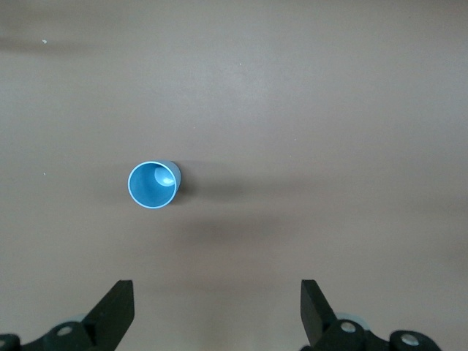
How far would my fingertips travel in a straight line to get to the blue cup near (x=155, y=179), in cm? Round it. 40
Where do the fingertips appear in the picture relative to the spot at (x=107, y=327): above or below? above
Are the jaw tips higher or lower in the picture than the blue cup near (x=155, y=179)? lower
